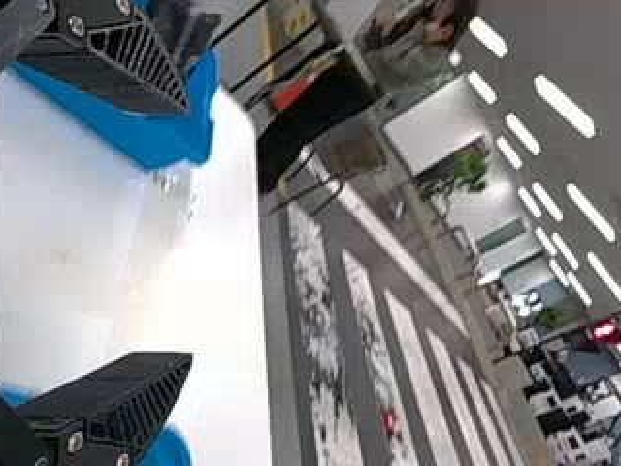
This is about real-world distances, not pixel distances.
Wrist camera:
Between point <342, 146> and point <280, 152>, the distance is 70 centimetres.
Between point <282, 373> and point <206, 319>, the distance is 153 centimetres.
Between point <220, 424> and point <544, 305>, the distance is 759 centimetres.
The depth of point <220, 424> is 42 centimetres.
